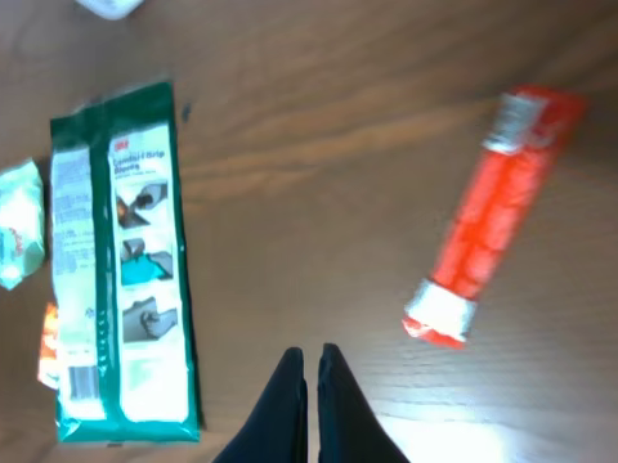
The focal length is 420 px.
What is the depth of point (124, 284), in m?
0.350
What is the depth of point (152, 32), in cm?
37.6
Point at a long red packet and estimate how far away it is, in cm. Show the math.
Location: (540, 111)
Opposite edges: (422, 338), (550, 90)
Size in the image = √((550 − 422)² + (338 − 90)²) = 279 px
Physical size ≈ 15.8 cm
Distance from the camera = focal length × physical size / size in the image = 420 × 15.8 / 279 = 23.8 cm
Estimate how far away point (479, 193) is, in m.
0.240
